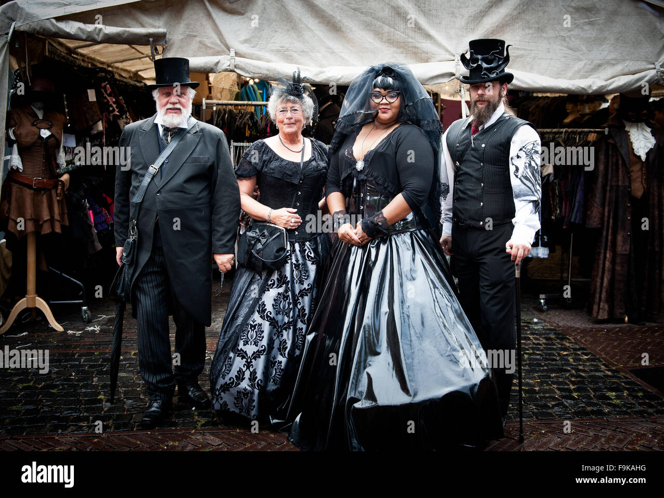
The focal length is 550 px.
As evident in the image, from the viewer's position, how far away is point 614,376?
4.35 metres

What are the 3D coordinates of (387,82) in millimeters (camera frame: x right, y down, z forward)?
(320, -962, 3167)

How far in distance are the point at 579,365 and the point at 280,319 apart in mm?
2735

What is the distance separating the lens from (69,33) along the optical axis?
15.2ft

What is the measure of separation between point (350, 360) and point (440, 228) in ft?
4.16

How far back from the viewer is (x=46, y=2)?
15.2 ft

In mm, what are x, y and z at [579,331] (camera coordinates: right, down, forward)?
(2546, 844, 5626)

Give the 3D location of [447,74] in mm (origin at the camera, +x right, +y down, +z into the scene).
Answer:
(1049, -1591, 4989)

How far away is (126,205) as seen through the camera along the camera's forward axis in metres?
3.47

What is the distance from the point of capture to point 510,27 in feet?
17.1

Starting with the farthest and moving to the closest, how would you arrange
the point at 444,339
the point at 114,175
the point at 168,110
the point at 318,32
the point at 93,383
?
the point at 114,175, the point at 318,32, the point at 93,383, the point at 168,110, the point at 444,339

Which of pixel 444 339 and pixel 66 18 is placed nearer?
pixel 444 339

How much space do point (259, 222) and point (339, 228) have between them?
58 cm

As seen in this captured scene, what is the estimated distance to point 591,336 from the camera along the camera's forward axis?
214 inches

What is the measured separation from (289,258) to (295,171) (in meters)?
0.55

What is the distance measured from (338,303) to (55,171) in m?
3.79

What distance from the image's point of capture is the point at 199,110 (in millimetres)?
7837

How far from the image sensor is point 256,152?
3.57 meters

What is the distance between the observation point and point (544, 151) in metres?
6.08

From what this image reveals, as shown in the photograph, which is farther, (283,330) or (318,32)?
(318,32)

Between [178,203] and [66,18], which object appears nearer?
[178,203]

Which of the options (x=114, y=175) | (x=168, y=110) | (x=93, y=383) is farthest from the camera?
(x=114, y=175)

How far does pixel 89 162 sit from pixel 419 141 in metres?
4.48
